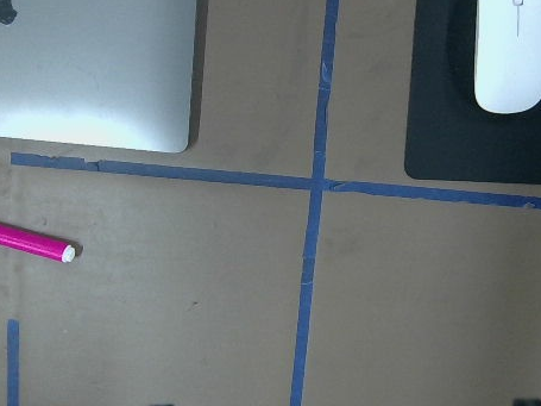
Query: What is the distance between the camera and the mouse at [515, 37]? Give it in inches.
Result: Roughly 16.2 in.
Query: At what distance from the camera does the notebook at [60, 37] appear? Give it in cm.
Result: Roughly 44.4 cm.
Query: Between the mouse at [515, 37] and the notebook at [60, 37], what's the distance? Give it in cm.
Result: Roughly 35.0 cm.
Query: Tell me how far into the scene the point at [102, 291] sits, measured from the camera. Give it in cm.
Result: Roughly 47.6 cm.
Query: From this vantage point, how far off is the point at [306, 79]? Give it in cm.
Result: Roughly 44.6 cm.
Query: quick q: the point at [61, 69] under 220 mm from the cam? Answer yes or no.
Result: No.
